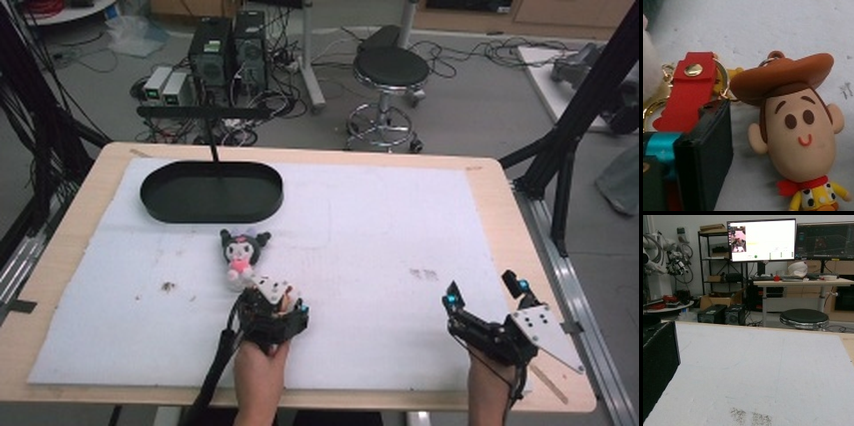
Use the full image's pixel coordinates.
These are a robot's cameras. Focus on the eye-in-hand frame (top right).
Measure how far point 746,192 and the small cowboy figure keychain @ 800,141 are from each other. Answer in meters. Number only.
0.031
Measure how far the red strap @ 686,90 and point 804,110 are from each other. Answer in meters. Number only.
0.050
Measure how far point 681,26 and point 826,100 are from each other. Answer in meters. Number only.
0.088
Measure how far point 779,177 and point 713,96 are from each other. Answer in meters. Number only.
0.044
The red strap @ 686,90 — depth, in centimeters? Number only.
10.9
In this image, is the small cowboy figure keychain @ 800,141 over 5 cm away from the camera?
yes
